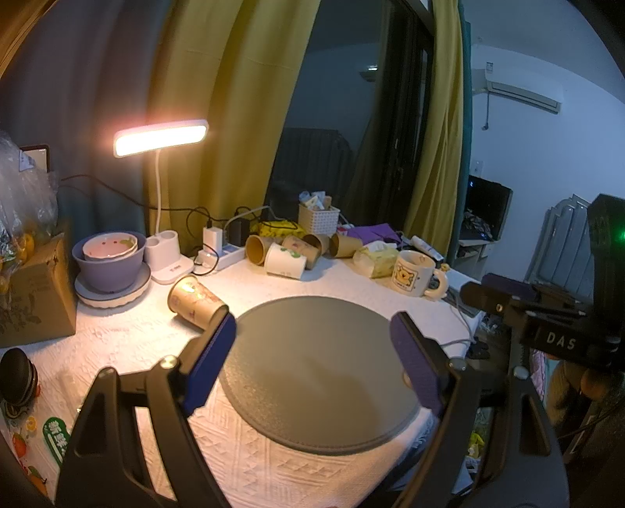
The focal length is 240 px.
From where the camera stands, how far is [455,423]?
47mm

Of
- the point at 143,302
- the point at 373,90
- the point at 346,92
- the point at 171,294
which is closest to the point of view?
the point at 171,294

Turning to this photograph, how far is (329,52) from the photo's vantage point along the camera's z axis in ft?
2.778

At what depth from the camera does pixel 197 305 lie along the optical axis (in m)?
0.313

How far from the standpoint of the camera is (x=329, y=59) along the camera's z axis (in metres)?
0.867

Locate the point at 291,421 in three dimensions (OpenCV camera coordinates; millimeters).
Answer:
(-22, 188, 220)

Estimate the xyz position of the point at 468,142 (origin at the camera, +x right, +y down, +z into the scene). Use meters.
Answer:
(0.900, -0.634, 1.047)

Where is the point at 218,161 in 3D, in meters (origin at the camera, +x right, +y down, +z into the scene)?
(-0.210, -0.208, 0.487)

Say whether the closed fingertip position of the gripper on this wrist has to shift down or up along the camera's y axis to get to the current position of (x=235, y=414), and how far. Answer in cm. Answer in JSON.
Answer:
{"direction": "down", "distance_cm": 14.7}

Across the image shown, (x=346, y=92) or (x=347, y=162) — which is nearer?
(x=346, y=92)

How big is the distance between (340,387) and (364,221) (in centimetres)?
119.9

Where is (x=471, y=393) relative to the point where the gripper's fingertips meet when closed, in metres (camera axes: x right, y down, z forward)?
(0.054, 0.013, -0.073)

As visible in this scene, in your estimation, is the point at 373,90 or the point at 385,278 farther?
the point at 373,90

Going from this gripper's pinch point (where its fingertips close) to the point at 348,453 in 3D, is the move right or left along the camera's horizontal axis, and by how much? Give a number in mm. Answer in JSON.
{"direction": "right", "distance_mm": 40}

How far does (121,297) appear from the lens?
0.996 ft

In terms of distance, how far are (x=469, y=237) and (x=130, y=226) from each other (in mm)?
1682

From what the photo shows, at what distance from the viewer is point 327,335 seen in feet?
1.220

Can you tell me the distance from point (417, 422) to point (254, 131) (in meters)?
0.636

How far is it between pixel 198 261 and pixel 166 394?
51.2cm

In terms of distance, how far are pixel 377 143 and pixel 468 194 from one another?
1.033m

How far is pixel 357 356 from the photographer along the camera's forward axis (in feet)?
1.090

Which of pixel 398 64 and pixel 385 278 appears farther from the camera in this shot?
pixel 398 64

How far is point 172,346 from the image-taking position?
28.4cm

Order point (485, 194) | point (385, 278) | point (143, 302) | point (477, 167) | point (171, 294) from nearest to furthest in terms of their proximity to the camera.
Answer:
1. point (171, 294)
2. point (143, 302)
3. point (385, 278)
4. point (485, 194)
5. point (477, 167)

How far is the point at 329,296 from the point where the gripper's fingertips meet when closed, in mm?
366

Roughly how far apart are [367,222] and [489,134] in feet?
5.254

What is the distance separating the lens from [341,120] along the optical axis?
104.9 cm
